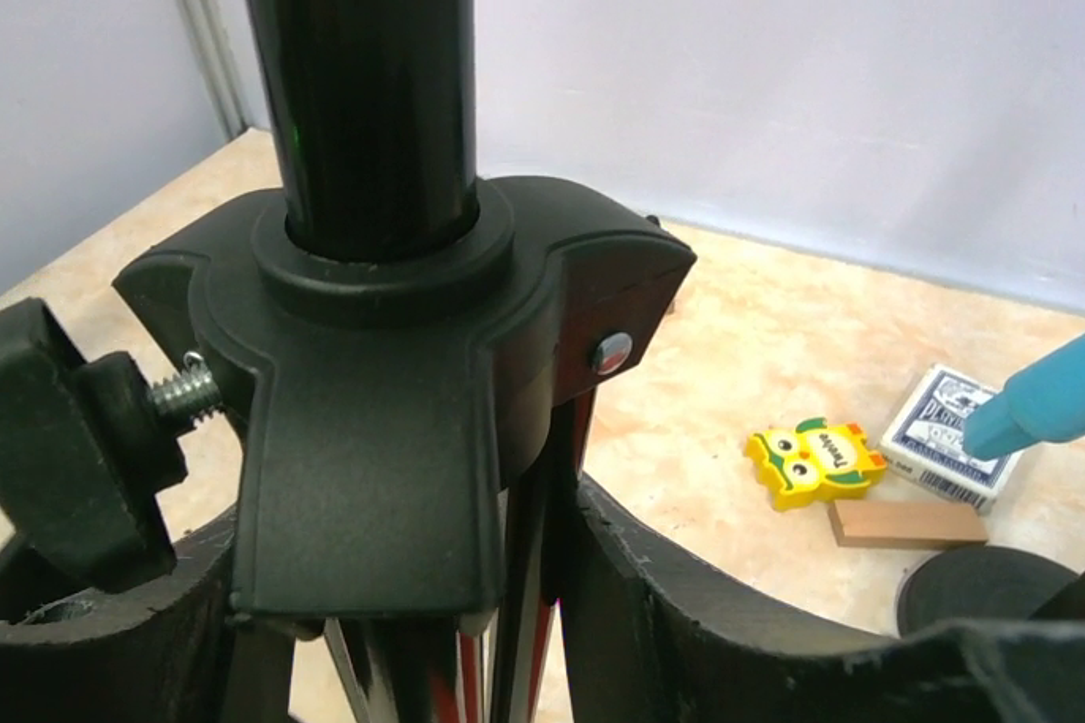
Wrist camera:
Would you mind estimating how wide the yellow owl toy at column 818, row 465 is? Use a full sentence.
To grasp the yellow owl toy at column 818, row 465, the gripper must open about 7.2 cm.
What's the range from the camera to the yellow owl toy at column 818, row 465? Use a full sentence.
From where the picture was taken, the yellow owl toy at column 818, row 465 is about 40.9 cm away.
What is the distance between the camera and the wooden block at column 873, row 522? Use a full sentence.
The wooden block at column 873, row 522 appears at a camera distance of 38.6 cm.
